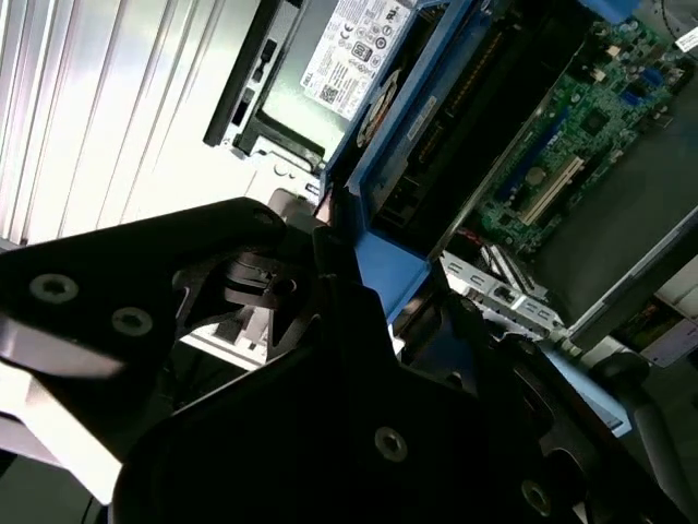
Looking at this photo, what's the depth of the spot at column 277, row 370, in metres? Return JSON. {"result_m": 0.076}
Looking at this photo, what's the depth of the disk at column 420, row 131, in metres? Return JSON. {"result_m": 0.130}
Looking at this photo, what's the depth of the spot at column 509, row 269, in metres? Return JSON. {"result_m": 0.438}
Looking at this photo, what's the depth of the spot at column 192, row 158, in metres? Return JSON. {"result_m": 0.479}
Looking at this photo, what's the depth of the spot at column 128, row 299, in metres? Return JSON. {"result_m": 0.070}
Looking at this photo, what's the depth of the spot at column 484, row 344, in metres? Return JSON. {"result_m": 0.107}
